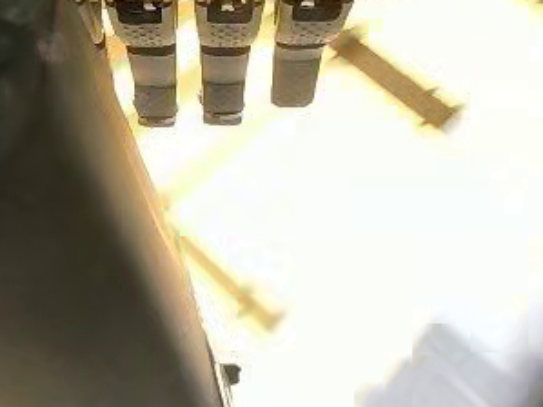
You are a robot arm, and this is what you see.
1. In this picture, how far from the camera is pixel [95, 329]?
About 6.3cm from the camera.
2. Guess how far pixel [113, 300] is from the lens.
About 6.2cm.
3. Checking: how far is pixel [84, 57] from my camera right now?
Roughly 5.4cm from the viewpoint.
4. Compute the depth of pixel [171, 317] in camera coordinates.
Roughly 7.1cm from the viewpoint.
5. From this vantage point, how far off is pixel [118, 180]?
It's roughly 5.8cm from the lens.
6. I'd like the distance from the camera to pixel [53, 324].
Maybe 5.9cm.
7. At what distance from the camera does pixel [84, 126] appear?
It's about 5.3cm away.
